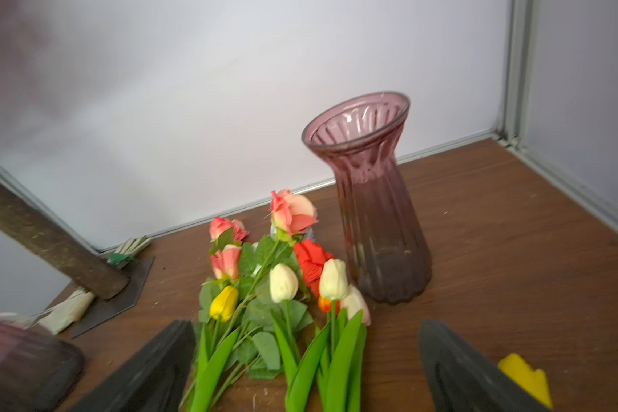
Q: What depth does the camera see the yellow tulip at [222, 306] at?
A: Approximately 37.2 centimeters.
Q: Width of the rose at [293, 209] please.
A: About 6.8 centimeters.
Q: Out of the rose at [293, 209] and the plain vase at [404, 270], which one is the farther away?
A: The rose.
